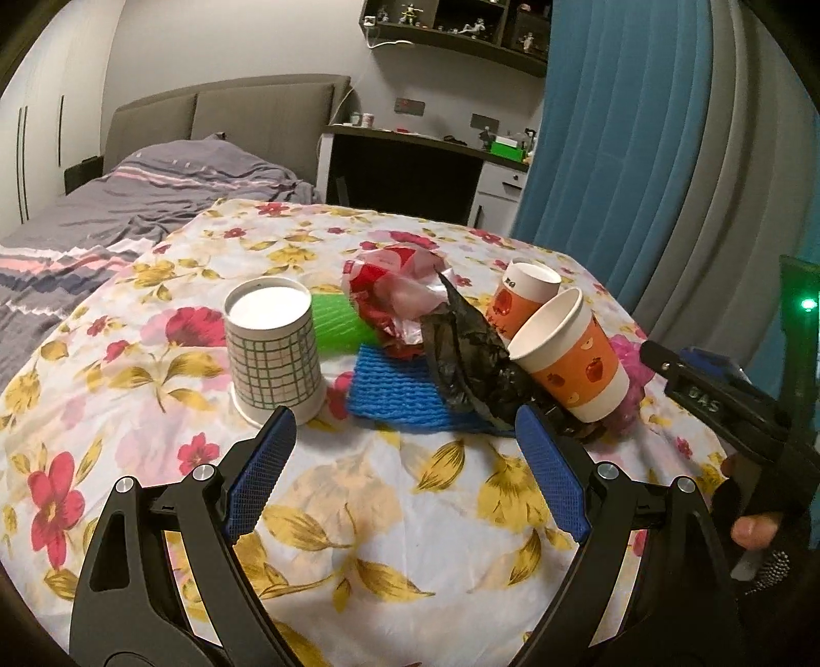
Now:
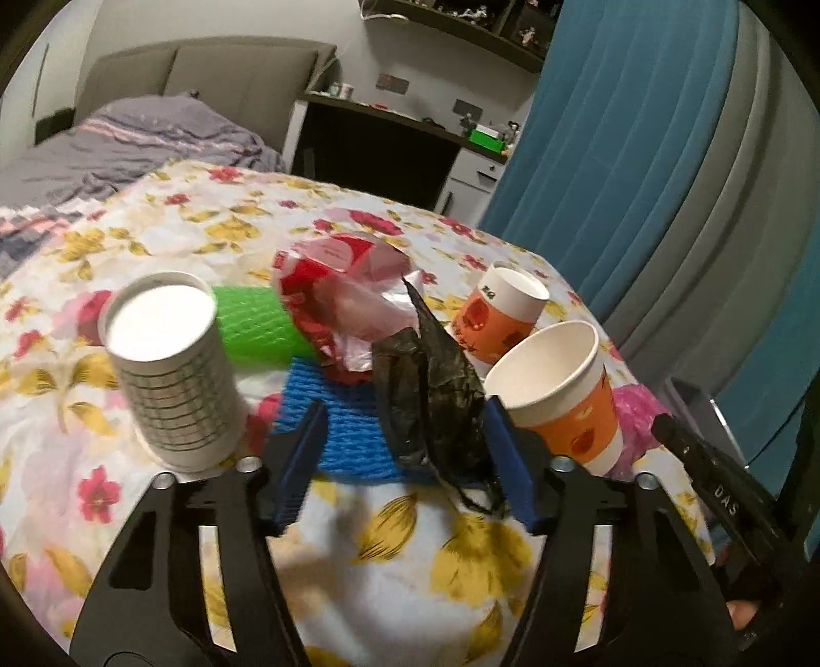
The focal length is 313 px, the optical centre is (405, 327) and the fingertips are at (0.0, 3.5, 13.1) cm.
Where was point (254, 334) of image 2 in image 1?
[329, 326]
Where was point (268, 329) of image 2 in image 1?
[340, 322]
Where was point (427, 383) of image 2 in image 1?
[457, 333]
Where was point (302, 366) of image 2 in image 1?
[367, 349]
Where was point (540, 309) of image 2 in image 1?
[553, 292]
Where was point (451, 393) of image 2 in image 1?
[478, 346]
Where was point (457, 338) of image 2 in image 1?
[489, 321]
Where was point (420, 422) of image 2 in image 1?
[459, 370]
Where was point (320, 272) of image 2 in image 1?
[378, 273]
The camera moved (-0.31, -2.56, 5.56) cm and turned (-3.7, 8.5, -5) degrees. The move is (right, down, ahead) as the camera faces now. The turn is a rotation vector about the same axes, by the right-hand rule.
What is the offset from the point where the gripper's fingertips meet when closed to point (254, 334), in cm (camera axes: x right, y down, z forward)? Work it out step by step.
Match in image 1: (329, 326)
Lens distortion: small
Corrected for the turn = (329, 326) rotated by (3.7, -8.5, 5) degrees = (279, 296)
Shift in y = 296 - 334 = -38 px
Pixels from centre = 296 - 327 = -31 px
Depth = (focal length · move down - pixels from centre · move ahead) / shift = (313 · (-2.56) - (-31) · 5.56) / (-38) = (-801.28 - (-172.36)) / (-38) = -628.92 / (-38) = 16.6 cm
Right of the camera ≈ -8.8 cm
Down from the camera ≈ 0.4 cm
From the fingertips = (right, down, depth) - fingertips = (-8.8, 0.4, 16.6) - (0.0, 3.5, 13.1) = (-8.8, -3.1, 3.5) cm
Would closing now pinch that exact spot? no
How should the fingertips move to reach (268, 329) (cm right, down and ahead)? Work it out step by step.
Match in image 1: (340, 322)
Lens distortion: small
Corrected for the turn = (340, 322) rotated by (3.7, -8.5, 5) degrees = (291, 293)
Shift in y = 293 - 329 = -36 px
Pixels from centre = 293 - 327 = -34 px
Depth = (focal length · move down - pixels from centre · move ahead) / shift = (313 · (-2.56) - (-34) · 5.56) / (-36) = (-801.28 - (-189.04)) / (-36) = -612.24 / (-36) = 17.0 cm
Right of the camera ≈ -8.0 cm
Down from the camera ≈ 0.1 cm
From the fingertips = (right, down, depth) - fingertips = (-8.0, 0.1, 17.0) - (0.0, 3.5, 13.1) = (-8.0, -3.4, 3.9) cm
Would closing now pinch that exact spot? no
